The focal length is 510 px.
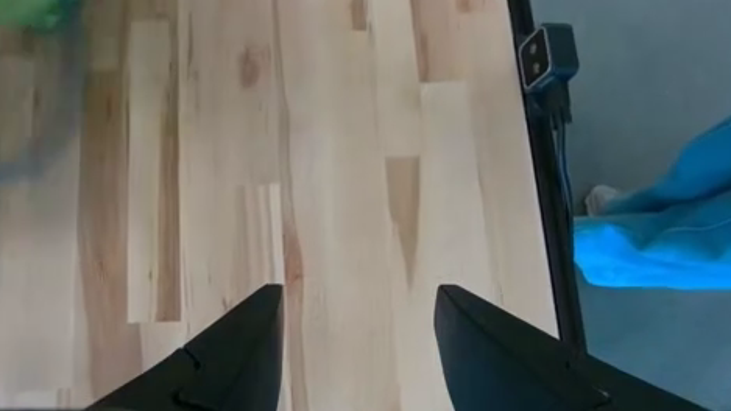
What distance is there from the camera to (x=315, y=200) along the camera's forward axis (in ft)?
1.442

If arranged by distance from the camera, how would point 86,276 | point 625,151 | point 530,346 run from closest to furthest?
point 530,346
point 86,276
point 625,151

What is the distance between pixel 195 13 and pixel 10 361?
0.346 m

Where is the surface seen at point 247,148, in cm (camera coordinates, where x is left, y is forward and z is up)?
(10.6, 44.3, 5.0)

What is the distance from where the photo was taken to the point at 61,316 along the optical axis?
39.3 cm

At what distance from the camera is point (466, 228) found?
44.9 cm

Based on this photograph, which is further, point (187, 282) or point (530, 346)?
point (187, 282)

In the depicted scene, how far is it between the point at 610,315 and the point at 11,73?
4.147ft

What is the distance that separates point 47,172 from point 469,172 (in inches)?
14.67

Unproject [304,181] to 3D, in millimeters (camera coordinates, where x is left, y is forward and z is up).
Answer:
(54, 442, 21)

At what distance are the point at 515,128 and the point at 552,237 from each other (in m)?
0.104

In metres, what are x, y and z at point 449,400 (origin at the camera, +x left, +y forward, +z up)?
(-0.068, 0.416, -0.161)

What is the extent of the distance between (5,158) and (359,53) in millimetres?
330

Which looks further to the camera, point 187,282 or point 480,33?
point 480,33

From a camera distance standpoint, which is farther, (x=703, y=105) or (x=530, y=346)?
(x=703, y=105)

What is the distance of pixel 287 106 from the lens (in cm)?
45.5

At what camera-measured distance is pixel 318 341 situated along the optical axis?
1.357 feet

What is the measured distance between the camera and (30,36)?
0.443m

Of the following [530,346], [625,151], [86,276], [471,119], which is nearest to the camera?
[530,346]

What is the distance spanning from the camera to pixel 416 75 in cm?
47.6

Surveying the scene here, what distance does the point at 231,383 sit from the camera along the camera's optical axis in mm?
62

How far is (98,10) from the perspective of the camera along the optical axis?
17.98 inches

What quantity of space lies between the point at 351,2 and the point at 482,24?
12.6 centimetres
